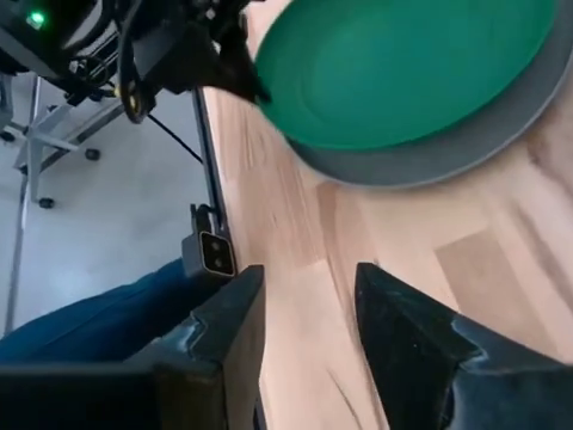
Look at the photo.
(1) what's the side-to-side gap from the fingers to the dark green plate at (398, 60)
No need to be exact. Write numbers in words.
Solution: right by ten centimetres
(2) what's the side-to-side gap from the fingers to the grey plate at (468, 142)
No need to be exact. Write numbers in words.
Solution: right by thirteen centimetres
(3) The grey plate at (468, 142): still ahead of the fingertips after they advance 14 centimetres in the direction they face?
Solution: yes
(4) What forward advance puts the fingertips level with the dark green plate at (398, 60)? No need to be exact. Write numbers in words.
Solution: twenty-eight centimetres
